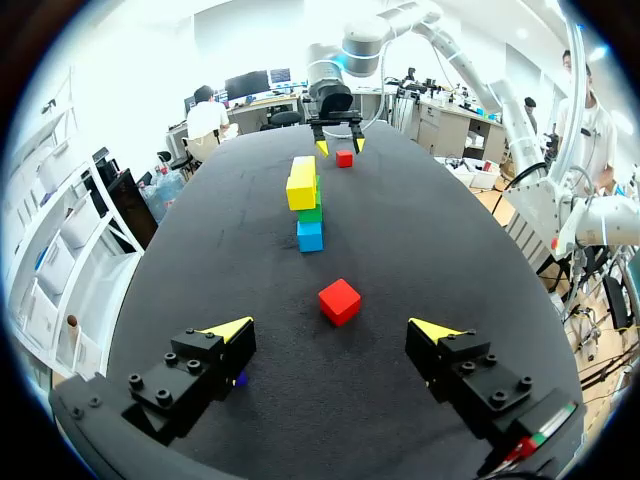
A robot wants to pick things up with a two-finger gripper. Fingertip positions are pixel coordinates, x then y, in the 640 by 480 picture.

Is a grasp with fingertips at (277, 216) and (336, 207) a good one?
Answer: No

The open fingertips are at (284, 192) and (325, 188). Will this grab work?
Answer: Yes

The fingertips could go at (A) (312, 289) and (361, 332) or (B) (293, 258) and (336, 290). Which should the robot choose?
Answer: A

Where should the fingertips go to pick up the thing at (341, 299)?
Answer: [[306, 292], [376, 320]]

